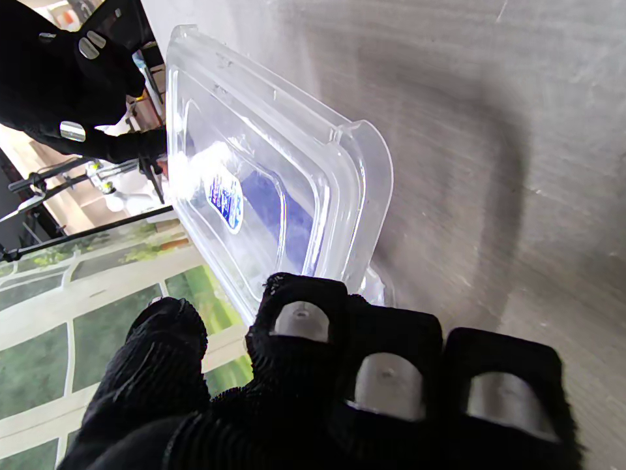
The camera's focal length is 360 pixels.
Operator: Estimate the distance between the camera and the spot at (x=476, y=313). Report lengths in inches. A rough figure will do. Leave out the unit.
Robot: 7
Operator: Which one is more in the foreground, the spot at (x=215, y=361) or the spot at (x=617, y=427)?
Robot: spot at (x=617, y=427)
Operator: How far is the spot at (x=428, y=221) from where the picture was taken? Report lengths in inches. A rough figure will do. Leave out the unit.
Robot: 7
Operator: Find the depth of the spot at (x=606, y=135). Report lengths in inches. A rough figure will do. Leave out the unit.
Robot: 4
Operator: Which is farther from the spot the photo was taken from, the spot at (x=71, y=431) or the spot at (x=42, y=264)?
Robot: spot at (x=42, y=264)
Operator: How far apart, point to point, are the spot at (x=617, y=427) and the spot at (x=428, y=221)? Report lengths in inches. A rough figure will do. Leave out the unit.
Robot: 4
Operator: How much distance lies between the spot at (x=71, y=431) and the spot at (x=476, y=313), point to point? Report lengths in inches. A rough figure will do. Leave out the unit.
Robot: 25
